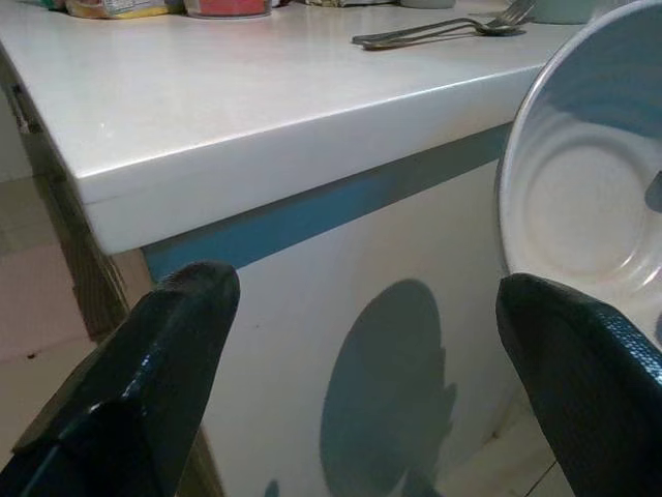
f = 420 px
The camera is separated from the point at (569, 437) by 7.5 centimetres.
Weighing the point at (417, 83) against the point at (612, 116) for camera distance, the nearer is the point at (612, 116).
Depth-wise, of the point at (204, 460) and the point at (624, 118), the nearer is the point at (624, 118).
